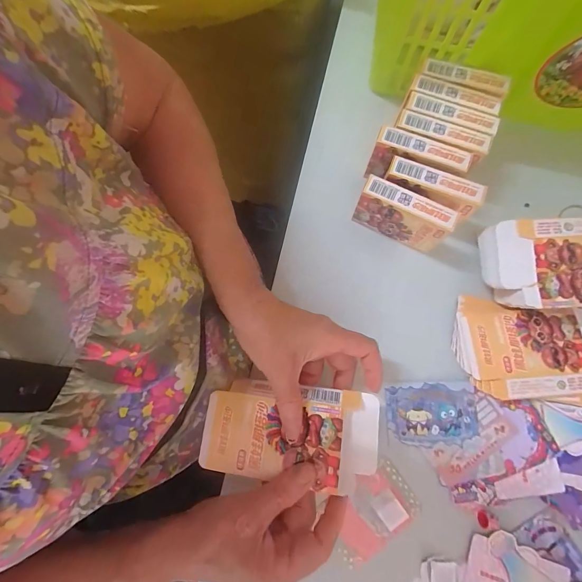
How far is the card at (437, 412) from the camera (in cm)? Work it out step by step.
Edge pixels: (386, 415), (477, 416)
Physical size ≈ 9.0 cm
Size in the image = √((477 − 386)² + (416 − 415)²) = 91 px
Focal length ≈ 320 px
Distance from the camera = focal length × physical size / size in the image = 320 × 9.0 / 91 = 31.6 cm
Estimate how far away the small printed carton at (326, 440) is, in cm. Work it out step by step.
Edge pixels: (204, 428), (378, 447)
Physical size ≈ 15.0 cm
Size in the image = √((378 − 204)² + (447 − 428)²) = 175 px
Distance from the camera = focal length × physical size / size in the image = 320 × 15.0 / 175 = 27.4 cm
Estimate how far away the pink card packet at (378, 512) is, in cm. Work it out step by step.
Edge pixels: (338, 550), (408, 485)
Physical size ≈ 8.9 cm
Size in the image = √((408 − 338)² + (550 − 485)²) = 96 px
Distance from the camera = focal length × physical size / size in the image = 320 × 8.9 / 96 = 29.7 cm
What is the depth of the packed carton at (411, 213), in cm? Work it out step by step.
Edge pixels: (361, 193), (450, 233)
Physical size ≈ 10.0 cm
Size in the image = √((450 − 361)² + (233 − 193)²) = 98 px
Distance from the camera = focal length × physical size / size in the image = 320 × 10.0 / 98 = 32.7 cm
